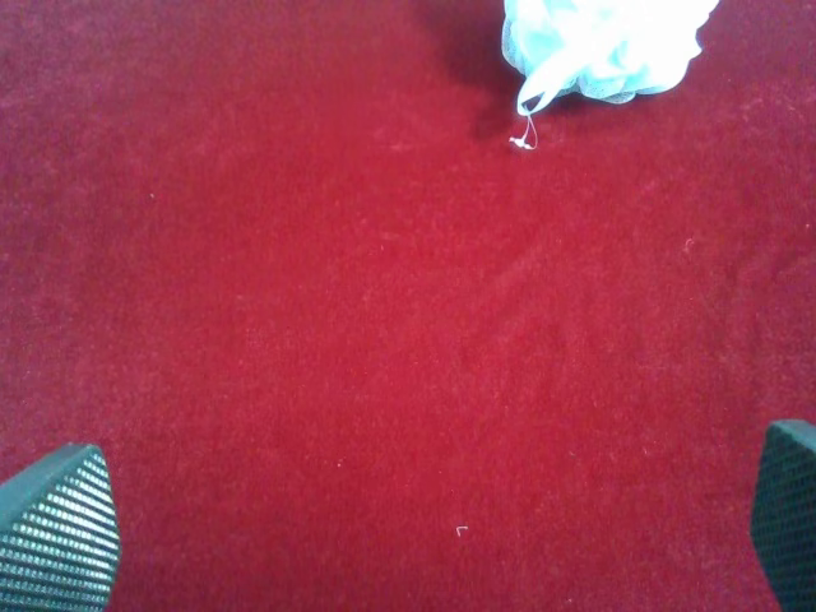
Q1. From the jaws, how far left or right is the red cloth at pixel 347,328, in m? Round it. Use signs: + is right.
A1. -0.03

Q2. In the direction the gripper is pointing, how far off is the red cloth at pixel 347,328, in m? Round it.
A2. 0.28

